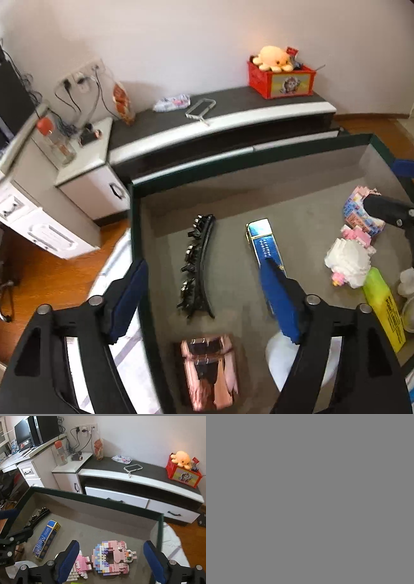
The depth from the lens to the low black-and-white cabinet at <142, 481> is 0.744 metres.
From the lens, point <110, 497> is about 0.941 metres away.
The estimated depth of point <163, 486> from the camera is 0.703 metres.
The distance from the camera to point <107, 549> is 0.132 metres.
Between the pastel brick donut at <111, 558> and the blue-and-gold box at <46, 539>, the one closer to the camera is the pastel brick donut.
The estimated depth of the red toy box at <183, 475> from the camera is 0.674 metres.
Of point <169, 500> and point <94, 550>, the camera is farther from point <169, 500>.
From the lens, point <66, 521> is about 0.195 metres away.
